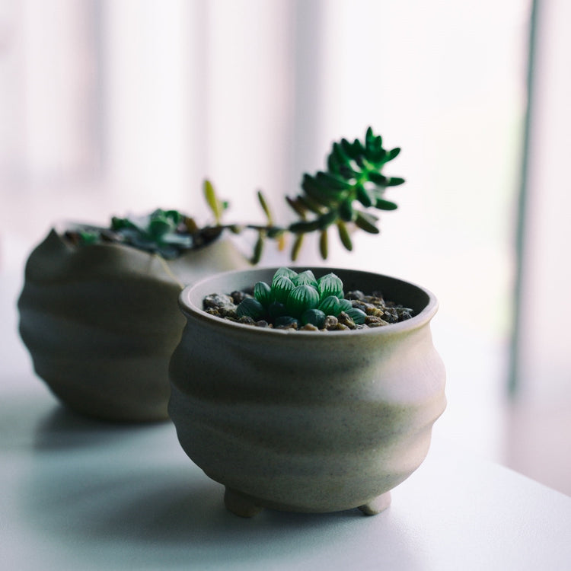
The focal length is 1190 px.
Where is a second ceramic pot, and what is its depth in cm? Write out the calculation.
Pixel: (110, 323)
Edges: (48, 384), (221, 238)
Apparent span = sqrt((221 - 48)^2 + (384 - 238)^2) = 226 px
Real span ≈ 8.8 cm
Distance = focal length * real span / apparent span = 1190 * 8.8 / 226 = 46.3 cm
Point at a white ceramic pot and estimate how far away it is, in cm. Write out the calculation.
Pixel: (306, 400)
Edges: (169, 405), (445, 400)
Apparent span = sqrt((445 - 169)^2 + (405 - 400)^2) = 276 px
Real span ≈ 8.8 cm
Distance = focal length * real span / apparent span = 1190 * 8.8 / 276 = 37.9 cm
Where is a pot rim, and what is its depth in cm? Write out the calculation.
Pixel: (290, 333)
Edges: (178, 304), (436, 311)
Apparent span = sqrt((436 - 178)^2 + (311 - 304)^2) = 258 px
Real span ≈ 8.4 cm
Distance = focal length * real span / apparent span = 1190 * 8.4 / 258 = 38.7 cm
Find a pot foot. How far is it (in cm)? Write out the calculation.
Pixel: (240, 503)
Edges: (224, 495), (259, 512)
Apparent span = sqrt((259 - 224)^2 + (512 - 495)^2) = 39 px
Real span ≈ 1.3 cm
Distance = focal length * real span / apparent span = 1190 * 1.3 / 39 = 39.7 cm
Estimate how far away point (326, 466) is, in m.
0.38
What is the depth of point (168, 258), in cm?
47.4
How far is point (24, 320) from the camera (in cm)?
48.0
